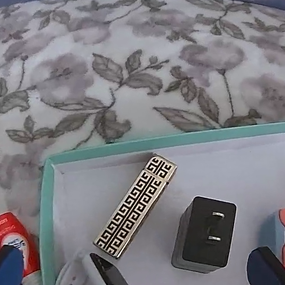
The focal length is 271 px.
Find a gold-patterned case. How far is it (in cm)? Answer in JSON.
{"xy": [135, 209], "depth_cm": 18.8}
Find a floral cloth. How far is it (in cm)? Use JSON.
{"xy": [40, 87], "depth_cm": 26.0}
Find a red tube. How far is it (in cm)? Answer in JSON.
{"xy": [11, 238], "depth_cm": 18.4}
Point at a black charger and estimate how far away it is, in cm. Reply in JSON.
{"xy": [204, 232], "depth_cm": 14.4}
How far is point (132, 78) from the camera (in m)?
0.254
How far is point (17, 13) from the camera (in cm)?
32.3
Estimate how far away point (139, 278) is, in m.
0.183
